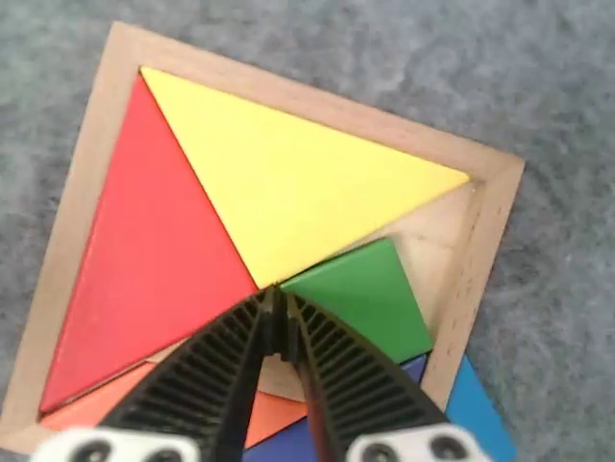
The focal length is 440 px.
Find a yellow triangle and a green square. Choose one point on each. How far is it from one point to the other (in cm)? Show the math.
Yellow triangle: at (288, 172), depth ≈ 12.5 cm
Green square: at (365, 293), depth ≈ 12.7 cm
Difference across the image ≈ 4.1 cm
Depth difference = 12.7 - 12.5 = 0.2 cm
Straight-line distance = sqrt(difference across the image^2 + depth difference^2) = sqrt(4.1^2 + 0.2^2) = 4.1 cm
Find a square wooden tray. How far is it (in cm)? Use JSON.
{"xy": [489, 242], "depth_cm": 13.2}
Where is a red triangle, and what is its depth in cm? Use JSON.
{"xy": [144, 249], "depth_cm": 12.4}
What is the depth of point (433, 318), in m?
0.13
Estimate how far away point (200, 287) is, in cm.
12.5
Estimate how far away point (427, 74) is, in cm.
13.1
